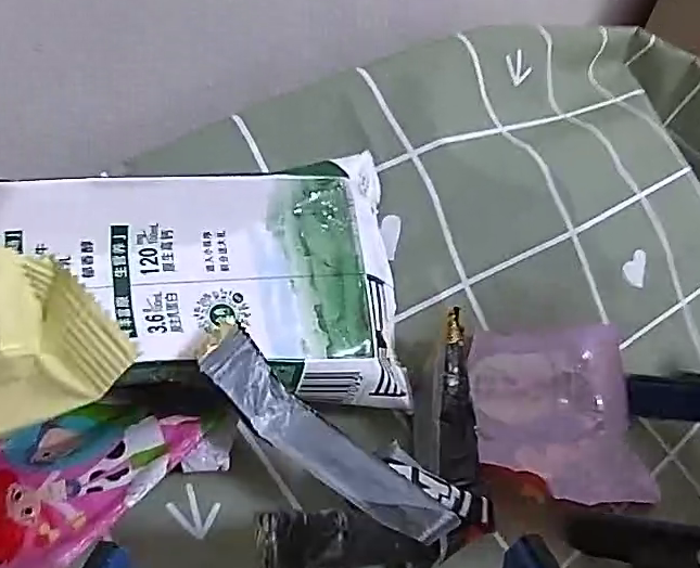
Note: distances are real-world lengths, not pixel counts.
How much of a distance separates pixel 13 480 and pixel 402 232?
14.5cm

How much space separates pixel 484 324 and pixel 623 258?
0.236ft

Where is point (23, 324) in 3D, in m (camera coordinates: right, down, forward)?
(-0.064, 0.006, 0.121)

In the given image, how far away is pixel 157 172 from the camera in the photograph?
0.691ft

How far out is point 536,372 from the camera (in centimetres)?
21.9

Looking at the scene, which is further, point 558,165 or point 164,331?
point 558,165

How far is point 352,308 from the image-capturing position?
187mm

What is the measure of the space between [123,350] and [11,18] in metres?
0.105

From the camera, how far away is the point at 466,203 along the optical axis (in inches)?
9.21

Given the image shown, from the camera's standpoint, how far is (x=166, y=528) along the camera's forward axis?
0.155 meters

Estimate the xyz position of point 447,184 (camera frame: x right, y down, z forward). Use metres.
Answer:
(0.034, -0.035, 0.232)

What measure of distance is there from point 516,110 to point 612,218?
0.189 ft

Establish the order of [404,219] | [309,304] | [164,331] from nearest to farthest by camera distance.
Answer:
[164,331]
[309,304]
[404,219]

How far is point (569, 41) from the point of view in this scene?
287 mm

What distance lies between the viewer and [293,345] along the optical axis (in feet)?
0.572

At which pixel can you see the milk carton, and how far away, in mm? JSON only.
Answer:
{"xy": [213, 284], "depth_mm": 168}

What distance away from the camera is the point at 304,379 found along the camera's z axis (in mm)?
175

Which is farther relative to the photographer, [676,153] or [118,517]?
[676,153]
